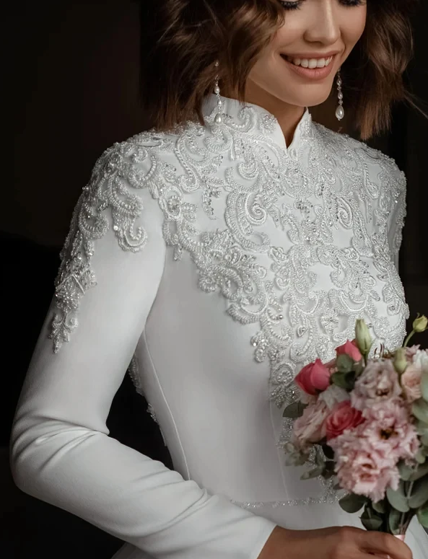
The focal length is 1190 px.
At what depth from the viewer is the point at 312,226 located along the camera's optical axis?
1.57 metres

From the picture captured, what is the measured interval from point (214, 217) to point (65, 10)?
2.72 feet

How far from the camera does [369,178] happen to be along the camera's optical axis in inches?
68.4

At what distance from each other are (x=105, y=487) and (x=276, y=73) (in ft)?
1.90

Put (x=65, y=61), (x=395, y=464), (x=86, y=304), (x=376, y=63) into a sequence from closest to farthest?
1. (x=395, y=464)
2. (x=86, y=304)
3. (x=376, y=63)
4. (x=65, y=61)

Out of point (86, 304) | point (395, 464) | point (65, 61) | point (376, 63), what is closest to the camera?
point (395, 464)

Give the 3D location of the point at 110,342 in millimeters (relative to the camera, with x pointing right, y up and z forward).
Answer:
(-128, -78, 1463)

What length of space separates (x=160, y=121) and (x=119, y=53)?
2.11 ft

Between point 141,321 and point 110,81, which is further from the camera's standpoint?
point 110,81

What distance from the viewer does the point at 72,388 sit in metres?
1.45

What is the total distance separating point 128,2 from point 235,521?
1.15m

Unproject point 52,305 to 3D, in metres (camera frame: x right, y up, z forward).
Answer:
(-0.20, -0.03, 1.49)

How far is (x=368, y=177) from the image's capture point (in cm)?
174

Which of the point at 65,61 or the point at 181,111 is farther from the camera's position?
the point at 65,61

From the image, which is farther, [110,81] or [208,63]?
[110,81]

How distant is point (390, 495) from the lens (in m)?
1.24

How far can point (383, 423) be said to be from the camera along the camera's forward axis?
121 centimetres

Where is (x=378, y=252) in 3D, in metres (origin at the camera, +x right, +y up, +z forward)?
(0.23, 0.04, 1.66)

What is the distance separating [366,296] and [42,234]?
83 cm

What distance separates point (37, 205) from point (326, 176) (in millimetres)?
713

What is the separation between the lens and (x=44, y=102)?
219 cm

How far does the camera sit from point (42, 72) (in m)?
2.19

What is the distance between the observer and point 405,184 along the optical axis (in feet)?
6.01
